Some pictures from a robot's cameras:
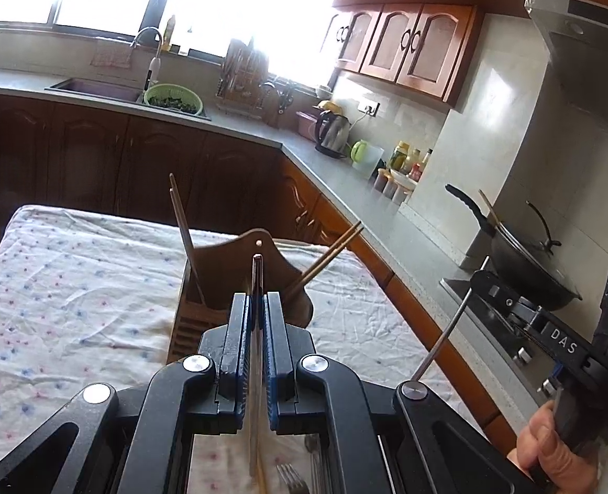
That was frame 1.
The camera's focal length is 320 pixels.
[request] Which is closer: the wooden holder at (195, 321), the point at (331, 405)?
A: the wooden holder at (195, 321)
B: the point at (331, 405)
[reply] B
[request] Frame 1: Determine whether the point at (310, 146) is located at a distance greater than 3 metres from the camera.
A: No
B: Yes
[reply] A
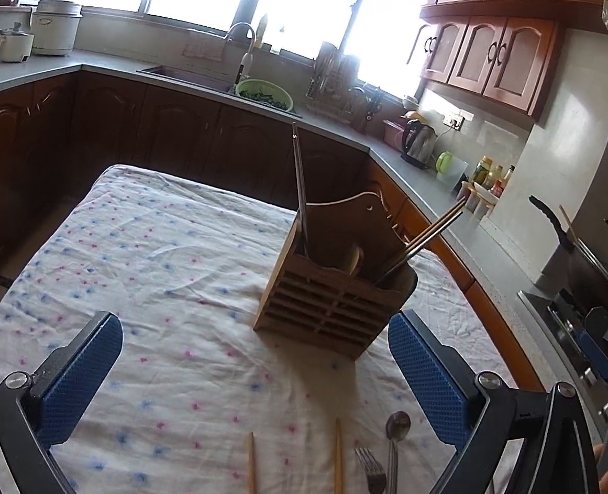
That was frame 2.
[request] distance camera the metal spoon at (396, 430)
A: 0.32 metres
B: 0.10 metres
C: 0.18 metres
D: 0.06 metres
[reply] A
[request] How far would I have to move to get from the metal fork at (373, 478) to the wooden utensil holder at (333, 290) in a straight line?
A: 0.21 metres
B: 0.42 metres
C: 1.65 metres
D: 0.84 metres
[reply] A
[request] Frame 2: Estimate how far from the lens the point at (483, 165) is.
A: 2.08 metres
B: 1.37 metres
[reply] B
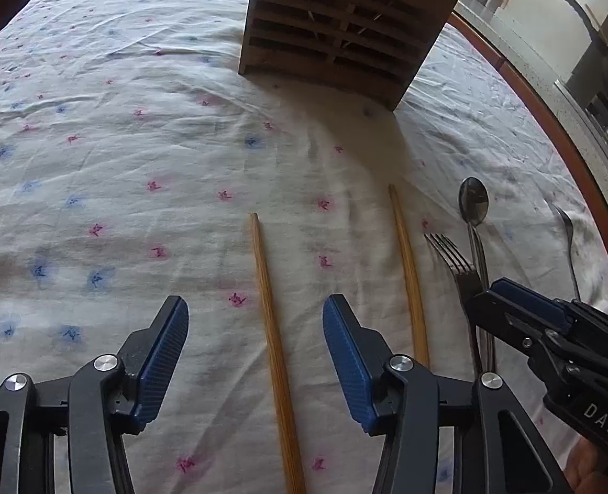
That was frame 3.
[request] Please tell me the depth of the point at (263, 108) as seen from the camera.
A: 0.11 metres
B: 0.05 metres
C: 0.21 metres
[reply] C
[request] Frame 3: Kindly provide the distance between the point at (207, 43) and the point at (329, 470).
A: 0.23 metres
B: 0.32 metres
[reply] B
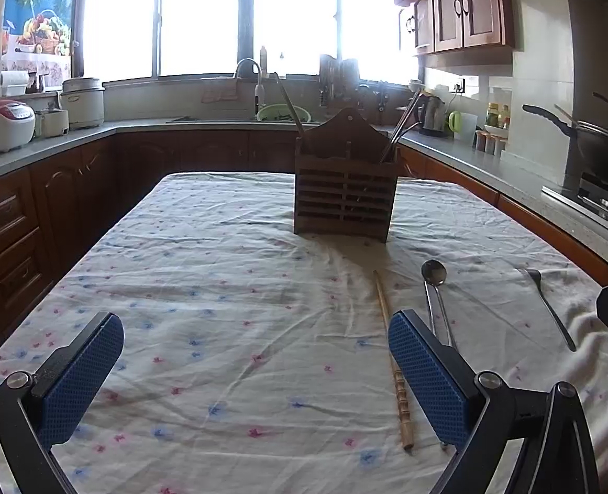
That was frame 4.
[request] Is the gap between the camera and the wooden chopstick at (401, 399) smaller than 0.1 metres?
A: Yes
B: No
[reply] B
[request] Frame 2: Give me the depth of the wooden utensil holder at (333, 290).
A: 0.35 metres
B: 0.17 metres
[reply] A
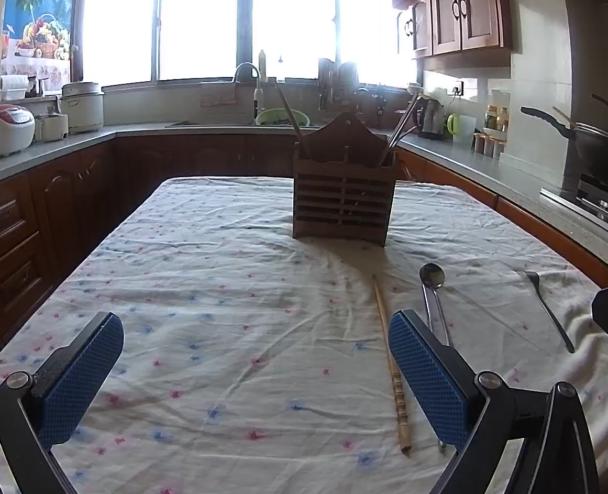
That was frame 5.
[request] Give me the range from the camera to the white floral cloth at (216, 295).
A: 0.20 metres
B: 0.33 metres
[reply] B
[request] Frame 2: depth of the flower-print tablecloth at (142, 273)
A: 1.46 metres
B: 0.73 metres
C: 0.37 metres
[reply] C
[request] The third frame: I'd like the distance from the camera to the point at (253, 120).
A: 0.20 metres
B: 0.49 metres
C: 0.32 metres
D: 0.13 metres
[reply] A
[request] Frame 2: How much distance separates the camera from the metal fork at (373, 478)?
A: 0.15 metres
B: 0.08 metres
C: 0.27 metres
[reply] C
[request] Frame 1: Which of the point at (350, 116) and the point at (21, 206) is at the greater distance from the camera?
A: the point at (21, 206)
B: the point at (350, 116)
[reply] B
